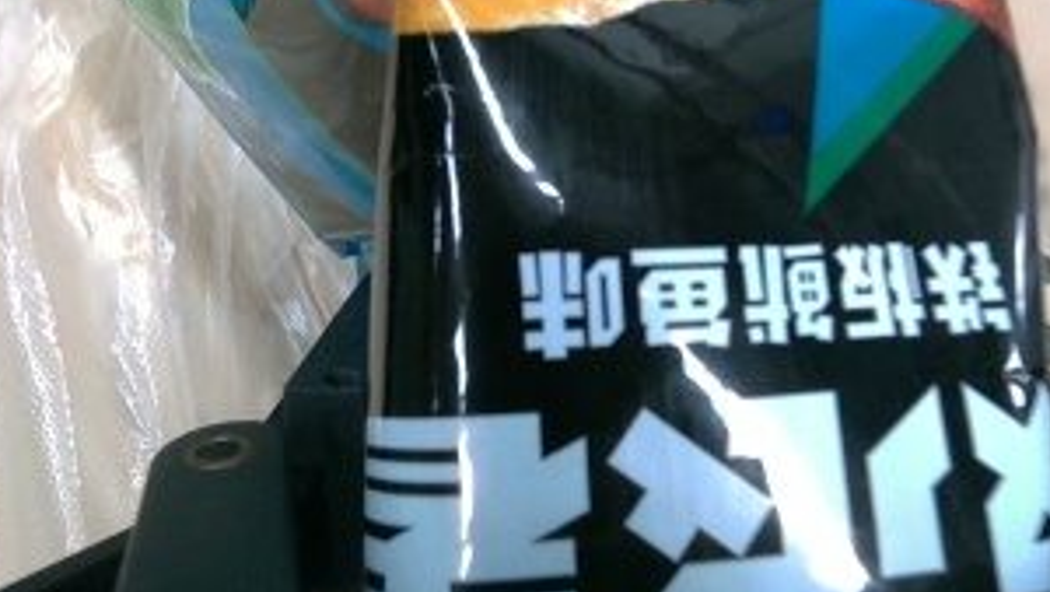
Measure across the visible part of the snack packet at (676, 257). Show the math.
Real size: about 5.6 cm
Endpoints: (381, 268), (1035, 245)
Size in pixels = sqrt((1035 - 381)^2 + (268 - 245)^2) = 654 px
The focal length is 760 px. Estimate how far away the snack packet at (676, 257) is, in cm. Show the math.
Distance = focal length * real size / size in pixels = 760 * 5.6 / 654 = 6.5 cm
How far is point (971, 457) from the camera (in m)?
0.063
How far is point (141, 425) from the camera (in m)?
0.177
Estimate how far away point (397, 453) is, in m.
0.060
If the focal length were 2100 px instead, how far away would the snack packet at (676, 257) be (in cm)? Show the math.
Distance = focal length * real size / size in pixels = 2100 * 5.6 / 654 = 18.0 cm
